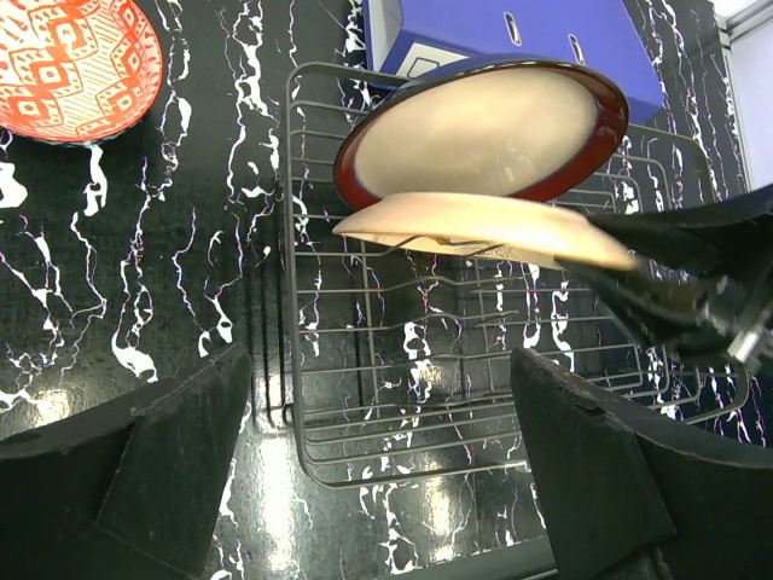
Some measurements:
Q: Does the dish rack at <404, 337> lie left or right of the jaws?
[A] right
[B] left
A: A
Q: Q: how far are the fingertips from the red-white patterned bowl at <81, 67>?
[A] 595 millimeters
[B] 324 millimeters
A: B
Q: how far do I still have to push forward to be even with the dish rack at <404, 337>
[A] 153 millimeters
[B] 75 millimeters
A: A
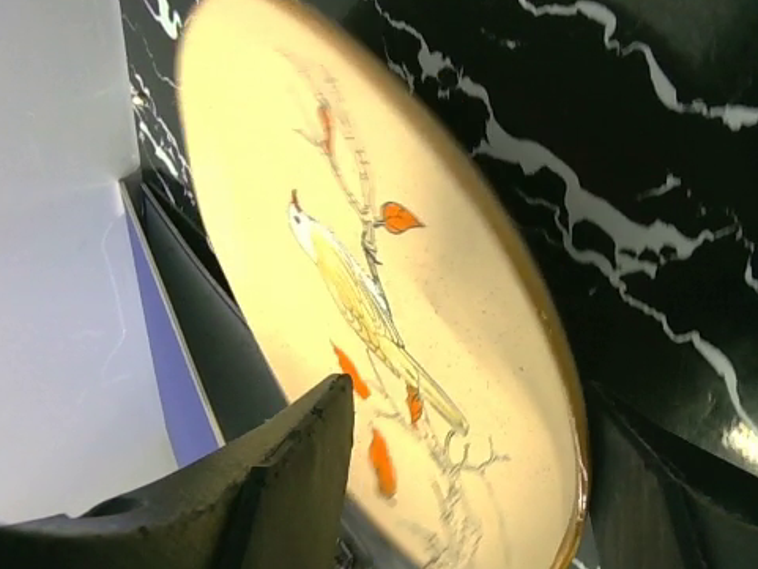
Q: Does the cream painted plate at <341, 169> lie left or right of the jaws?
[A] left
[B] right
A: A
Q: how far do I still have to push forward to be even with the cream painted plate at <341, 169>
[A] 27 millimeters
[B] 74 millimeters
[C] 45 millimeters
A: C
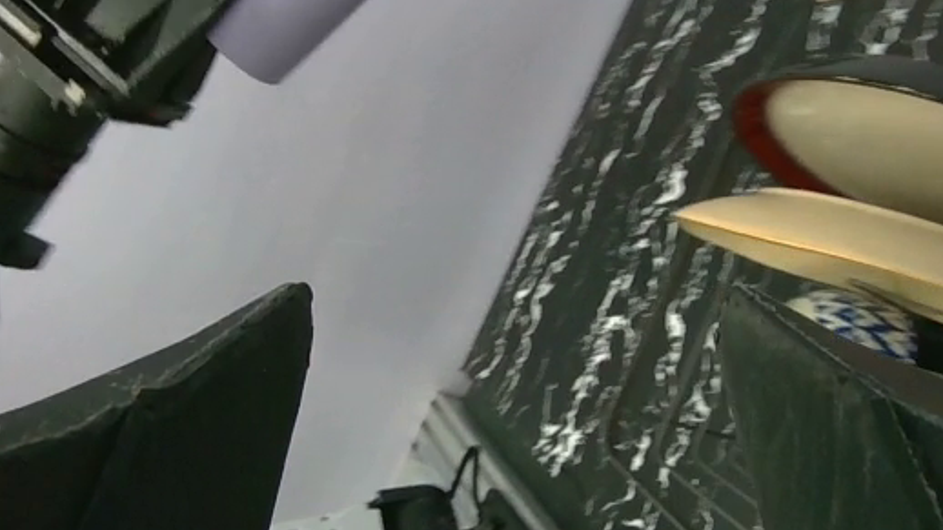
Q: Does the plate at <936, 270> lie left or right of the jaws?
[A] left
[B] right
A: B
Q: how far do I still have to push forward to be even with the plate at <936, 270>
[A] 118 millimeters
[B] 241 millimeters
[C] 57 millimeters
[D] 28 millimeters
A: C
